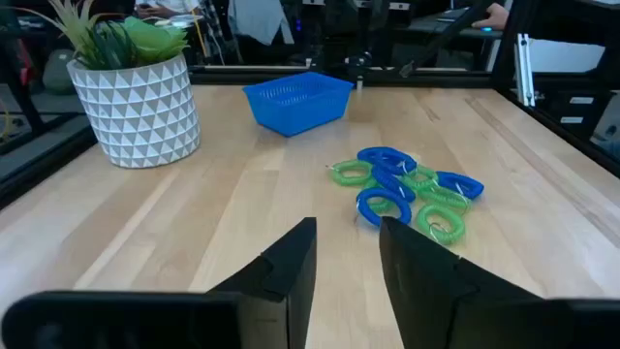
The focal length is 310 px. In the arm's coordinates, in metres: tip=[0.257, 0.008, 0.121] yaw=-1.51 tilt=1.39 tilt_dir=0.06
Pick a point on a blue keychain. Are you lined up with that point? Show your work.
Blue keychain: pixel (457, 182)
Where the gripper would land, going straight down: below the image
Gap right in the image ≈ 0.162 m
Gap up in the image ≈ 0.234 m
Image right, in the arm's axes = (cos(yaw), sin(yaw)) = (cos(-1.51), sin(-1.51)) = (0.061, -0.998)
Image up, in the arm's axes = (-sin(yaw), cos(yaw)) = (0.998, 0.061)
Move = gap right × image right + gap up × image up = 0.162 × (0.061, -0.998) + 0.234 × (0.998, 0.061) = (0.243, -0.147) m
Target = tip + move = (0.257, 0.008) + (0.243, -0.147) = (0.500, -0.139) m
Length of the move = √(0.243² + (-0.147)²) = 0.284 m
Lined up (within 0.02 m)? 0.284 ≥ 0.02, so no
